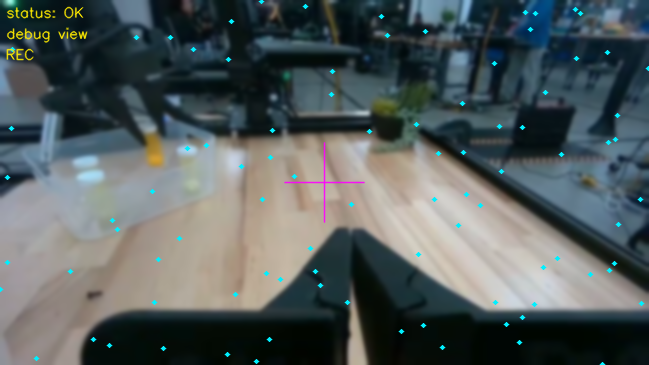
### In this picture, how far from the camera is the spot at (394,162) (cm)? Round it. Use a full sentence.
The spot at (394,162) is at a depth of 60 centimetres.

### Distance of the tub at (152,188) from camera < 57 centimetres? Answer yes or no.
yes

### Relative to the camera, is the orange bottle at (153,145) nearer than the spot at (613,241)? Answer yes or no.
no

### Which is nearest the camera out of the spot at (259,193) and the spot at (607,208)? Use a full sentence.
In the depth comparison of the spot at (259,193) and the spot at (607,208), the closer one is the spot at (259,193).

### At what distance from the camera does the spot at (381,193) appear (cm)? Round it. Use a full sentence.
In this image, the depth of the spot at (381,193) is roughly 49 centimetres.

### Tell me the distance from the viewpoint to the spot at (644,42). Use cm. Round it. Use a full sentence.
The camera's distance to the spot at (644,42) comes out to 330 centimetres.

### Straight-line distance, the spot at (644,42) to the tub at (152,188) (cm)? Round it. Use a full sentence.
The distance from the spot at (644,42) to the tub at (152,188) is 476 centimetres.

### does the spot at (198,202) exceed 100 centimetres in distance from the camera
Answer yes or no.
no

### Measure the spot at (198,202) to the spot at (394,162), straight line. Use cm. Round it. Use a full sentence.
The spot at (198,202) and the spot at (394,162) sit about 34 centimetres from each other.

